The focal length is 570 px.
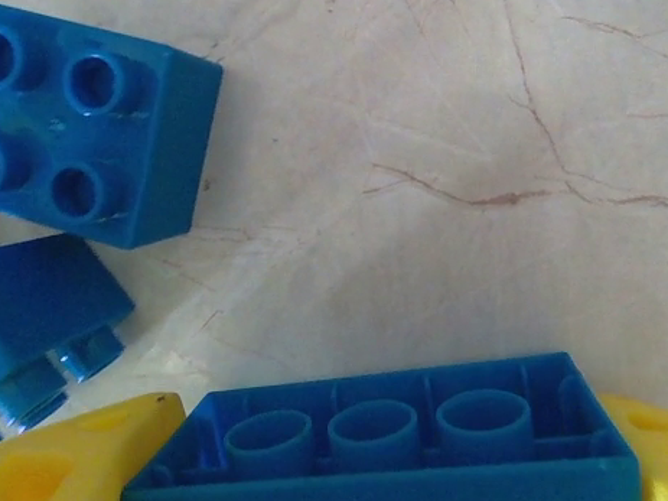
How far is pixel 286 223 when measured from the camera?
10.2 cm

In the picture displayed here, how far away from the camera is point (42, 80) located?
0.280 ft

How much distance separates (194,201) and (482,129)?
0.053 meters

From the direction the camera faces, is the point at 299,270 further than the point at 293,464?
Yes

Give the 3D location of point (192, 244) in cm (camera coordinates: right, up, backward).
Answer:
(-2.6, 0.1, -10.7)

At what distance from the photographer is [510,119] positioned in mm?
91

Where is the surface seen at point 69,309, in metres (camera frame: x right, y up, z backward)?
(-0.044, -0.010, -0.097)

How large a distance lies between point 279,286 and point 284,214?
0.013m

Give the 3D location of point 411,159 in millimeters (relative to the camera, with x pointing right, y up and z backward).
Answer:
(13, 16, -96)

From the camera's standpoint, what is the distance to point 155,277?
0.110 meters

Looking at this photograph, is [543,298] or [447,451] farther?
[543,298]

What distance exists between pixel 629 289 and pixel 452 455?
43 millimetres

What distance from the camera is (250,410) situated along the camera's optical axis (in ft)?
0.325

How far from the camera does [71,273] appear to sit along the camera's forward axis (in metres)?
0.102

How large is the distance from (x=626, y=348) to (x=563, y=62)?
0.161ft

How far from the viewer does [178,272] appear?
108 millimetres

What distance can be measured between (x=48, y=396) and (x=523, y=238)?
0.081 meters

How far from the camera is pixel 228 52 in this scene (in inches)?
3.91

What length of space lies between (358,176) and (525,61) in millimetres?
34

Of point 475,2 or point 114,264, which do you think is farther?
point 114,264

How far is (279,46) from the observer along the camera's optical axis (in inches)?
3.83
